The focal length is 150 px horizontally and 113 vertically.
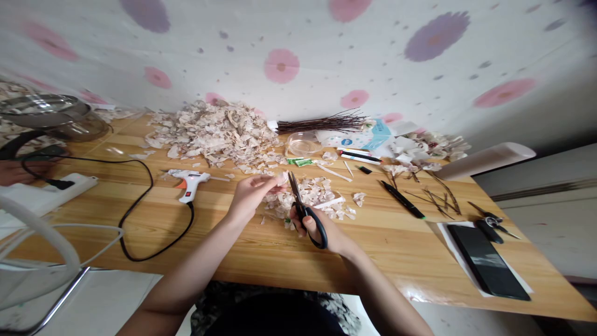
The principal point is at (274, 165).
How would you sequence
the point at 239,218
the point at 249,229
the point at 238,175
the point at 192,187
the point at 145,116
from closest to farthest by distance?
the point at 239,218 < the point at 249,229 < the point at 192,187 < the point at 238,175 < the point at 145,116

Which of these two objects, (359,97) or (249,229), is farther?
(359,97)

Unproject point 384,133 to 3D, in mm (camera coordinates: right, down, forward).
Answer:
(340, -132, 455)

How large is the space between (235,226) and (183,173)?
25.6cm

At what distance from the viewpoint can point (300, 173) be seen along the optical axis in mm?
440

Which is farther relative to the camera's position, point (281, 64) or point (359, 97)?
point (359, 97)

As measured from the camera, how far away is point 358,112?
463mm

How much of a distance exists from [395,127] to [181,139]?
67.8cm

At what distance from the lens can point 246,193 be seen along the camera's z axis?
0.24m

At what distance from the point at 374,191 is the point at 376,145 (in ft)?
0.69

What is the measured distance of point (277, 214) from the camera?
350mm

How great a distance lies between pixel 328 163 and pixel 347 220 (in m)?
0.21

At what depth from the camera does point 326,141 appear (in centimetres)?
51.0

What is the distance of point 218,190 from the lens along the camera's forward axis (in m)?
0.39

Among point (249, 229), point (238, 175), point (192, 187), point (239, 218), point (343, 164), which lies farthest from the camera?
point (343, 164)

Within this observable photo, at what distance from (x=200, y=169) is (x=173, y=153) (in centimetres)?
11.8

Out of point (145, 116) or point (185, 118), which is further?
point (145, 116)

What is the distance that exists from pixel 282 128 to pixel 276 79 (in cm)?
19.9

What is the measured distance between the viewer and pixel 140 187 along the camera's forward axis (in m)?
0.38

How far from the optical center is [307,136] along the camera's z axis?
530mm

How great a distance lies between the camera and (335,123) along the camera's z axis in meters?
0.48

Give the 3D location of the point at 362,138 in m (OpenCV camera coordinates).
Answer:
(0.277, -0.111, 0.464)

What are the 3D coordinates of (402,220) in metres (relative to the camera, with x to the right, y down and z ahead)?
(0.321, 0.185, 0.370)
